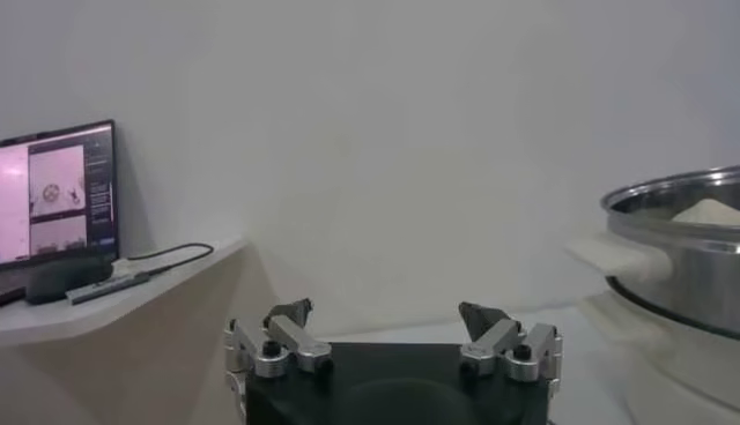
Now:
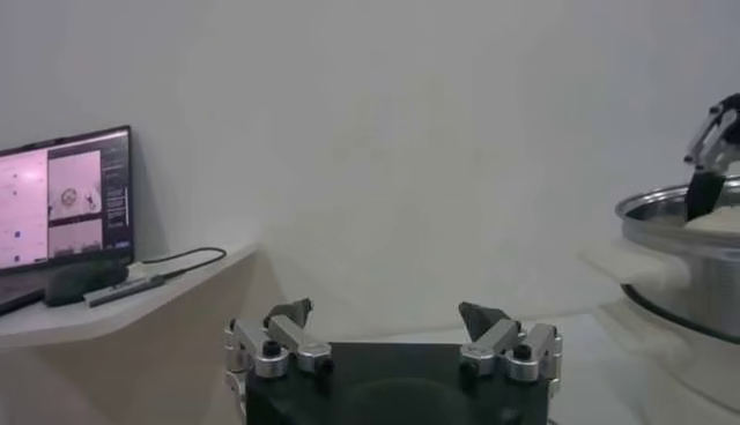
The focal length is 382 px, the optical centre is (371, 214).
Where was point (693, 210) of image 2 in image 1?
[678, 203]
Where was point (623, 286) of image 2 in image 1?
[608, 279]
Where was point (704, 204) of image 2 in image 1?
[688, 197]
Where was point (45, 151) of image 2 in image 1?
[26, 146]
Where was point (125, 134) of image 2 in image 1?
[109, 129]
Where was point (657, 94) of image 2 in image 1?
[642, 88]
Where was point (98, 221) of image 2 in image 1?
[82, 217]
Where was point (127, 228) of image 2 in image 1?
[112, 224]
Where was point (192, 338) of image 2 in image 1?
[180, 335]
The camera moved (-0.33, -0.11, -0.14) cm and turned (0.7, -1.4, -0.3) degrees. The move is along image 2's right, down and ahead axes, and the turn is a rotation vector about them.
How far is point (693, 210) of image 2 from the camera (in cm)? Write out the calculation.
In image 1: (678, 203)
Lens distortion: small
With the camera's turn undone = (678, 203) rotated by (-0.7, 1.4, 0.3) degrees = (694, 209)
Shift in x = 694 − 693 = 1 px, too small to triangulate
Estimated depth ≈ 33.6 cm
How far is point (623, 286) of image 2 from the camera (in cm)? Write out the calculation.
In image 1: (608, 279)
Lens distortion: small
With the camera's turn undone = (608, 279) rotated by (-0.7, 1.4, 0.3) degrees = (621, 286)
Shift in x = 621 − 623 = -2 px, too small to triangulate
Estimated depth ≈ 34.9 cm
